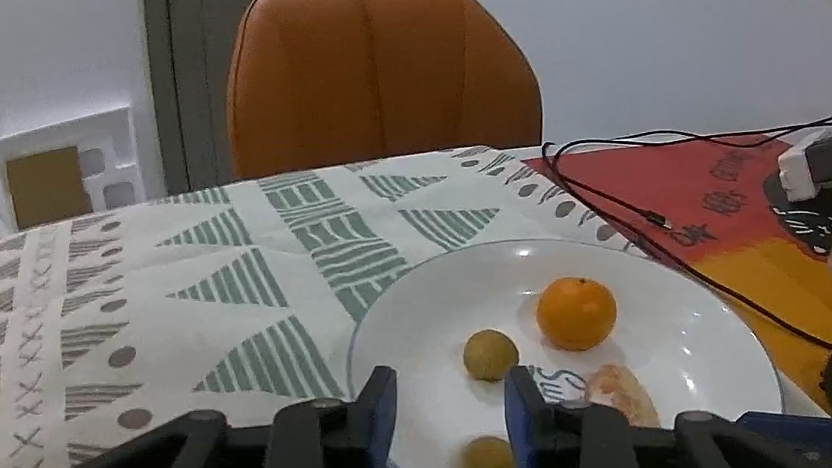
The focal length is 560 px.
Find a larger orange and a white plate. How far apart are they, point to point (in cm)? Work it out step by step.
Larger orange: at (574, 313), depth ~ 29.0 cm
White plate: at (686, 347), depth ~ 28.2 cm
Offset across the image ~ 6.6 cm
Depth offset = 29.0 - 28.2 = 0.8 cm
Total distance = sqrt(offset across the image**2 + depth offset**2) = sqrt(6.6**2 + 0.8**2) = 6.6 cm
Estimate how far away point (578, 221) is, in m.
0.407
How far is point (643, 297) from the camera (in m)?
0.309
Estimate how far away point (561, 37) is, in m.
1.189
